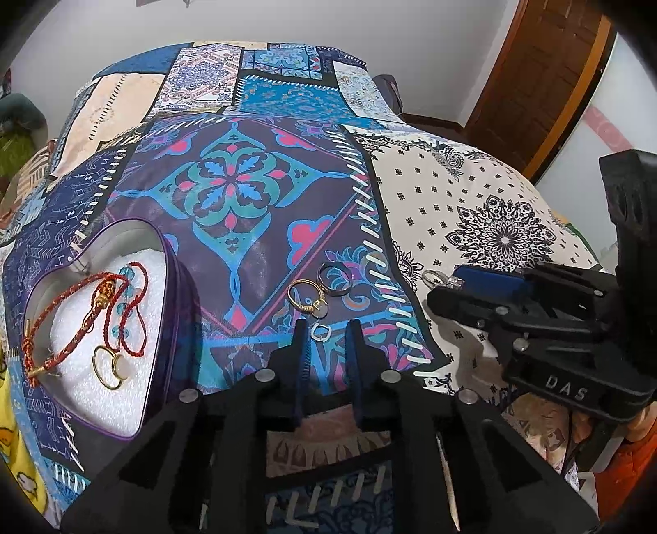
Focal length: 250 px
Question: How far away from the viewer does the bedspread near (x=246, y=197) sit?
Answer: 14.8 centimetres

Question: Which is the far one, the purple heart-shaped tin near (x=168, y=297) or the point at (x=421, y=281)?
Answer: the point at (x=421, y=281)

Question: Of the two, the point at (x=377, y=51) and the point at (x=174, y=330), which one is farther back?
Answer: the point at (x=377, y=51)

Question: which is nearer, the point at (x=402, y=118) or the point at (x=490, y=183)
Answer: the point at (x=490, y=183)

